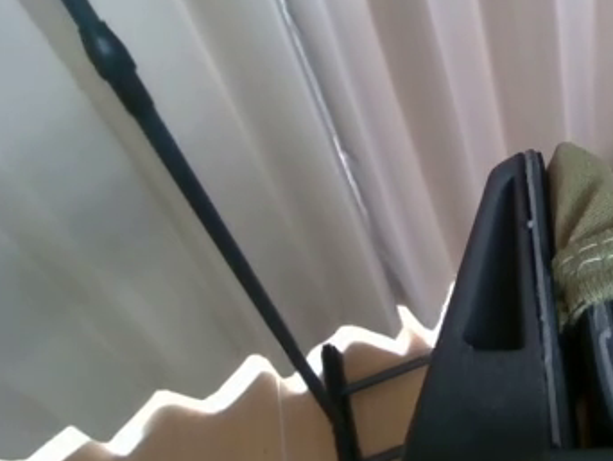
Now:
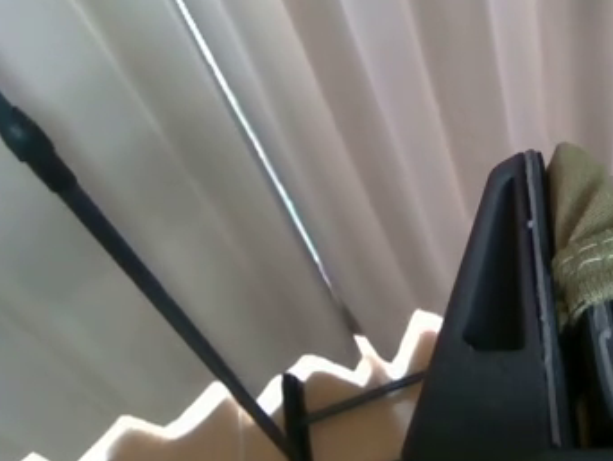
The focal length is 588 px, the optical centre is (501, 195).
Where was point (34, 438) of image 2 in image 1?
[72, 409]
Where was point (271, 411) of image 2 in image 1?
[318, 378]
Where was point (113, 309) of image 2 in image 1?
[161, 269]
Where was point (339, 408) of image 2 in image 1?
[379, 378]
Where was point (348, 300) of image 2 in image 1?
[397, 266]
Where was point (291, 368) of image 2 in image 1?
[330, 339]
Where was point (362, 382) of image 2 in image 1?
[402, 352]
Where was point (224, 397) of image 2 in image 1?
[262, 369]
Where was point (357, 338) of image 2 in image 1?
[399, 306]
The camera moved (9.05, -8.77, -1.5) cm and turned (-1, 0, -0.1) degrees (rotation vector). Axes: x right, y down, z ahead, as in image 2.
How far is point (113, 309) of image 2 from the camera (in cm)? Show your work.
Match in image 1: (161, 269)
Lens distortion: small
With the camera's turn undone = (161, 269) rotated by (1, 0, 0.1) degrees = (162, 258)
Shift in y = 258 - 309 = -51 px
Pixels from centre = 258 - 195 = 63 px
Depth = (focal length * move down - pixels from centre * move ahead) / shift = (588 * (-8.77) - 63 * (-1.5)) / (-51) = (-5156.76 - (-94.5)) / (-51) = -5062.26 / (-51) = 99.3 cm
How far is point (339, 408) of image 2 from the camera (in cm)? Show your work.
Match in image 1: (379, 378)
Lens distortion: small
With the camera's turn undone = (379, 378) rotated by (1, 0, 0.1) degrees = (379, 367)
Shift in y = 367 - 408 = -41 px
Pixels from centre = 367 - 195 = 172 px
Depth = (focal length * move down - pixels from centre * move ahead) / shift = (588 * (-8.77) - 172 * (-1.5)) / (-41) = (-5156.76 - (-258)) / (-41) = -4898.76 / (-41) = 119.5 cm
